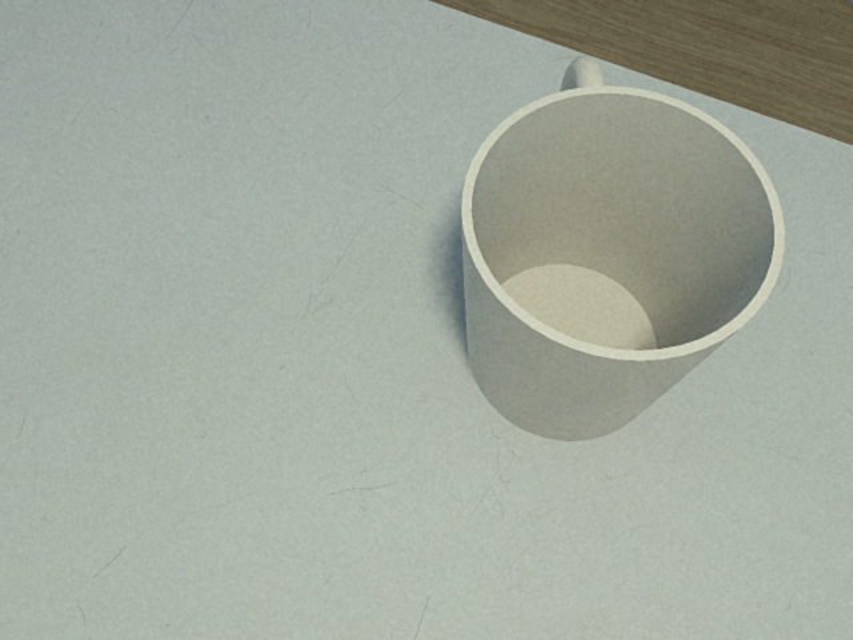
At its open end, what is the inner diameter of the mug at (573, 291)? 8.7 cm
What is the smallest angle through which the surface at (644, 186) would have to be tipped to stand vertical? 4 deg
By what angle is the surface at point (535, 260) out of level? 85 deg
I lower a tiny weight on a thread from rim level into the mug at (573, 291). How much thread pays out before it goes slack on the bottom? 9.9 cm
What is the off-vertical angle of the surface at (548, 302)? 90 deg
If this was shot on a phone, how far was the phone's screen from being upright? 65 deg
